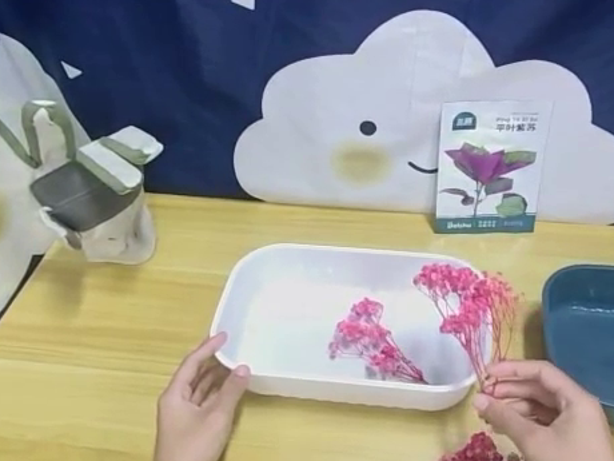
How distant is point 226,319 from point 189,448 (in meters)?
0.151

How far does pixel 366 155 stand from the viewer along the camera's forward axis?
2.277 ft

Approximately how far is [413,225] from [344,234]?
0.271 feet

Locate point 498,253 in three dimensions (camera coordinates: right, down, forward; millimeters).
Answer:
(214, 28, 689)

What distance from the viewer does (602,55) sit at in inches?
22.85

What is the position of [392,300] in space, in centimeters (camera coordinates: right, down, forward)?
(8.7, 7.9, 63.5)

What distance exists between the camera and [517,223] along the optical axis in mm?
701

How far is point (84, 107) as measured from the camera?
0.731 m

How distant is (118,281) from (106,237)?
0.064 m

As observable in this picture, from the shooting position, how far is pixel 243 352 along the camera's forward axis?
1.905 feet

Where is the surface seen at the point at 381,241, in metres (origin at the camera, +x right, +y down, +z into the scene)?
(0.084, 0.013, 0.701)

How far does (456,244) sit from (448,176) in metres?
0.087

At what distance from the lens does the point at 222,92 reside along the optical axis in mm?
681

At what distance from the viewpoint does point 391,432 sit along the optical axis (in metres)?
0.545

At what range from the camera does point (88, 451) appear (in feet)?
1.809

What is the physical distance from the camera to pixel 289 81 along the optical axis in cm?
66.0

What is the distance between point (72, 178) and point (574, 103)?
505mm
